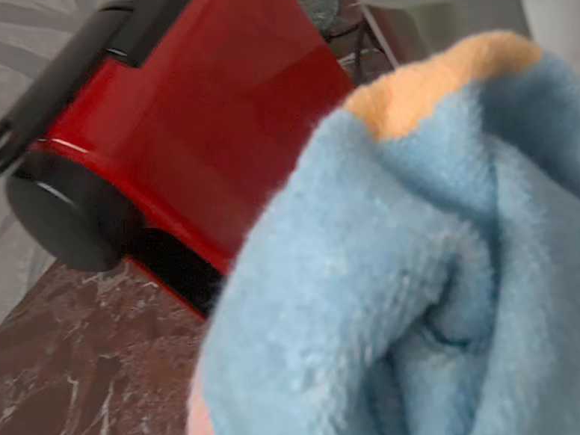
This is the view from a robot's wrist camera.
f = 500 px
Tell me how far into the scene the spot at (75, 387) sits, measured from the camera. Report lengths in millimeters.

487 mm

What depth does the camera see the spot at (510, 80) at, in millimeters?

75 mm

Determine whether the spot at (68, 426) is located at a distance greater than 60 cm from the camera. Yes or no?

no

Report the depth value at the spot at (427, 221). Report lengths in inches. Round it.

3 in

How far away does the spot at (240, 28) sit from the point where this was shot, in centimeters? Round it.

33 cm

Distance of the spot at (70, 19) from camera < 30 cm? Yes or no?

no

